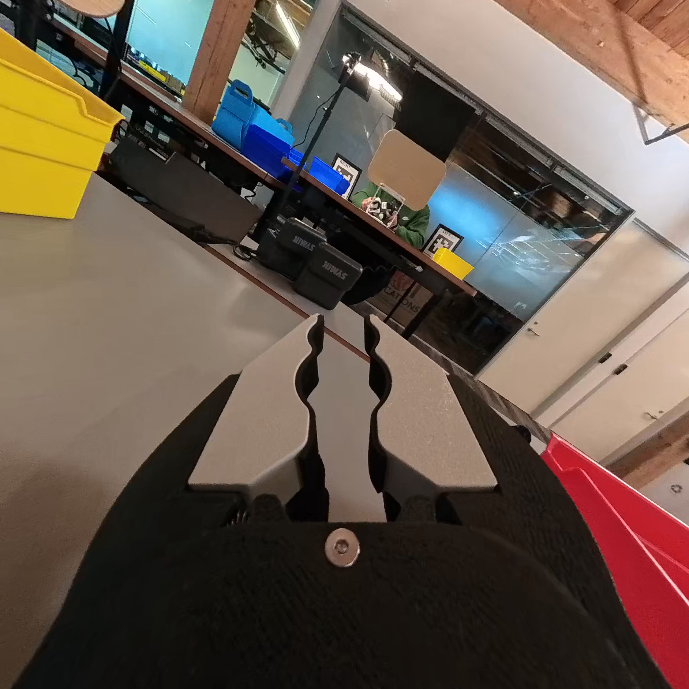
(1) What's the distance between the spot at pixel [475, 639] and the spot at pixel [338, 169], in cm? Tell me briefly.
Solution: The spot at pixel [475, 639] and the spot at pixel [338, 169] are 274.6 cm apart.
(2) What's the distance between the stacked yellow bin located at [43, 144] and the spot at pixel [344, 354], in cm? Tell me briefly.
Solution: The stacked yellow bin located at [43, 144] and the spot at pixel [344, 354] are 31.2 cm apart.
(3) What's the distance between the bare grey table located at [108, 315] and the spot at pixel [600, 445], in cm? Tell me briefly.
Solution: The bare grey table located at [108, 315] and the spot at pixel [600, 445] are 541.7 cm apart.
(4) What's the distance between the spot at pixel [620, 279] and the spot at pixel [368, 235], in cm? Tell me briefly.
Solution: The spot at pixel [620, 279] and the spot at pixel [368, 235] are 346.0 cm apart.
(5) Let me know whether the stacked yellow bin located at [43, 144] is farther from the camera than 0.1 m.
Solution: Yes
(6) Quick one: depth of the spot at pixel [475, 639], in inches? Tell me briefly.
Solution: Relative to the camera, the spot at pixel [475, 639] sits at a depth of 1.6 in.
